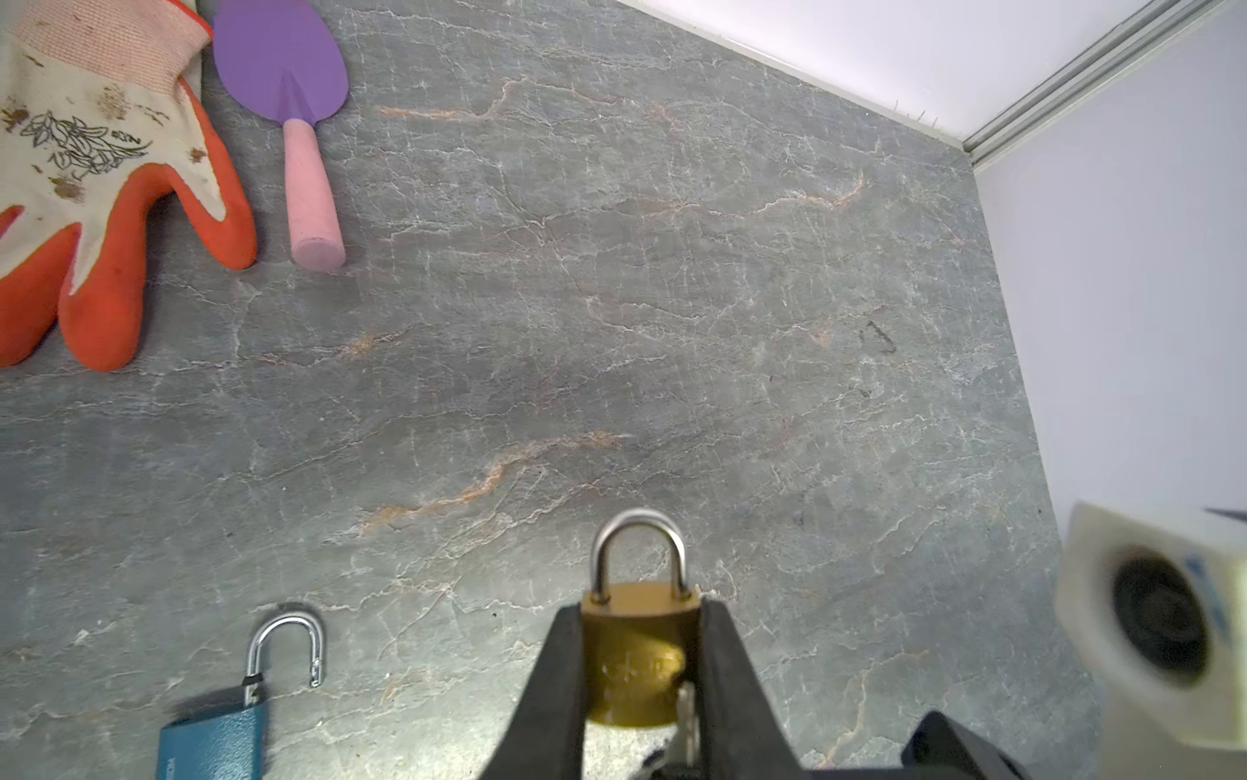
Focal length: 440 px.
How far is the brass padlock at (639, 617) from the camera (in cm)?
8.7
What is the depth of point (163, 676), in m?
0.211
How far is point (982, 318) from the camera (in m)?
0.525
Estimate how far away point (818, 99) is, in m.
0.513
